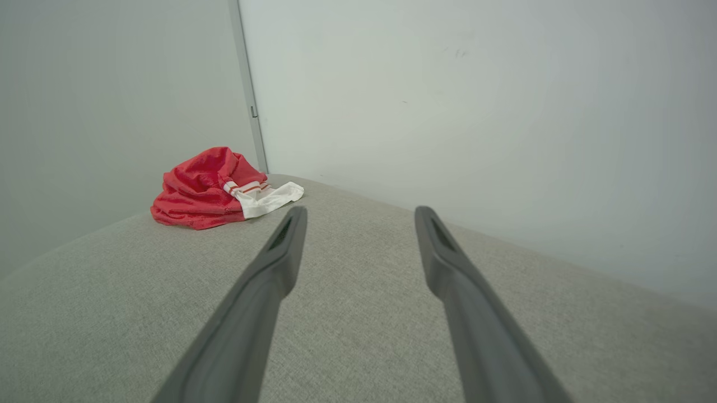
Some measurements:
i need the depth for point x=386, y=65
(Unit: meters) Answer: Point x=386, y=65 sits about 0.575 m away.
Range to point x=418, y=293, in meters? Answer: 0.282 m.
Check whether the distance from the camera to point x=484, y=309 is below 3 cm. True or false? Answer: False.
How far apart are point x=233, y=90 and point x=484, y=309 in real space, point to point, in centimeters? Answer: Roughly 93.2 cm in a straight line.
